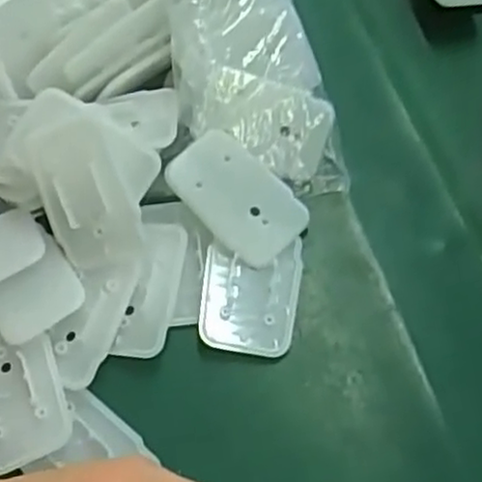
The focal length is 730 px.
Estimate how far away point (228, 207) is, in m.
0.351
